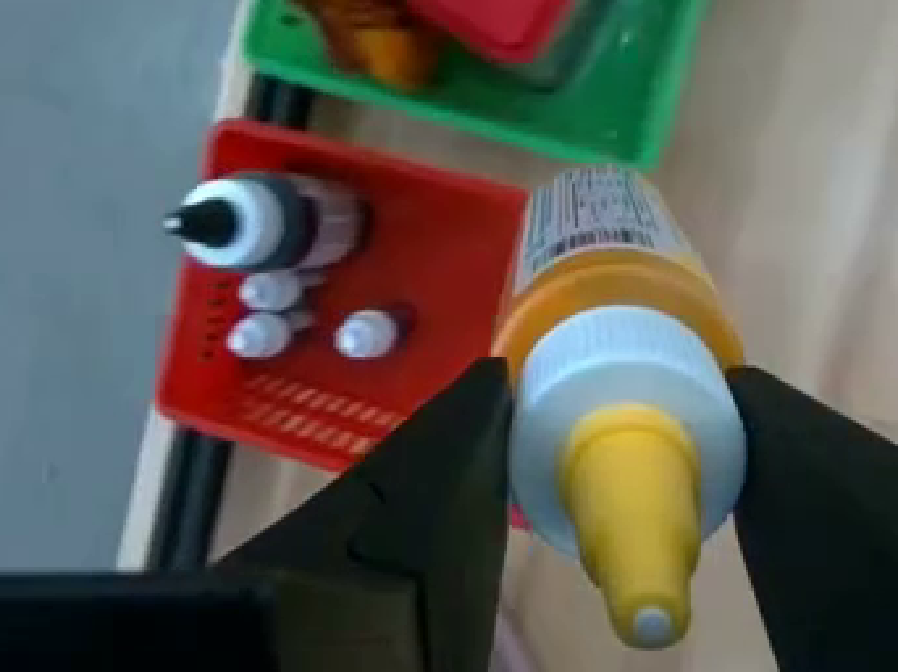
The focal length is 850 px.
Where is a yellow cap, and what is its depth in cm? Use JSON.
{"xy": [628, 468], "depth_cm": 8.3}
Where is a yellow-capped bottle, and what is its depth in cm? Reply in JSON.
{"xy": [618, 345], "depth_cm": 9.3}
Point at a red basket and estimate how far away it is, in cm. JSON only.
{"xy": [308, 402], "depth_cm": 34.3}
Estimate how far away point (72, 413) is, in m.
1.285
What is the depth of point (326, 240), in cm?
30.6
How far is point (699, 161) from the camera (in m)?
0.337
